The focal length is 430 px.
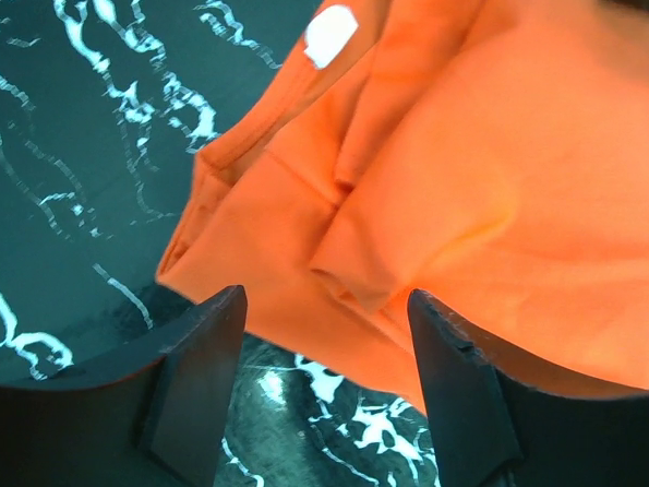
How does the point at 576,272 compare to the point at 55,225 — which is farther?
the point at 55,225

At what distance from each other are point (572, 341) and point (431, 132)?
0.105 metres

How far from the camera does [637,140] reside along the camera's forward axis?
0.160 meters

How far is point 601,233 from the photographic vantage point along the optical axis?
167 millimetres

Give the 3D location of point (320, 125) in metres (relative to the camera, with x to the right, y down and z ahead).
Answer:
(-0.002, -0.053, 0.190)

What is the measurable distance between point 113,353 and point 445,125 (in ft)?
0.442

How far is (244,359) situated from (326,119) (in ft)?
0.393

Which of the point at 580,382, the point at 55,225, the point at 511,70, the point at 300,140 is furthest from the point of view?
the point at 55,225

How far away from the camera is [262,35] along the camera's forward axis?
0.671 ft

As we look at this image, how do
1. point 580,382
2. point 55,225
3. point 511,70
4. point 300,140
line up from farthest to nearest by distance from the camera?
1. point 55,225
2. point 300,140
3. point 511,70
4. point 580,382

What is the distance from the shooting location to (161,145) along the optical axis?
0.671 feet

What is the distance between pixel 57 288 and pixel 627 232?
0.253 meters

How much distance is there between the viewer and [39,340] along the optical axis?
204 millimetres

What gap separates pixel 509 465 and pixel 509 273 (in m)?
0.123

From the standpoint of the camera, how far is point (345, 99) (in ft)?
0.652

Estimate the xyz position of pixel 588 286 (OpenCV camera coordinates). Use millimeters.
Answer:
(109, 18, 173)

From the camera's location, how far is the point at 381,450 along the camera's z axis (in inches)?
8.15

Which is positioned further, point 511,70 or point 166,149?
point 166,149

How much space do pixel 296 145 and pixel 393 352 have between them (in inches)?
3.99

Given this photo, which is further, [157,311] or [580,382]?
[157,311]

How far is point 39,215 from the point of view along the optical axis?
0.669ft

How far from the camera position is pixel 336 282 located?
0.598 feet

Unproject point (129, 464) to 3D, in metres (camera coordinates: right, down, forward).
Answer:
(-0.032, 0.036, 0.070)
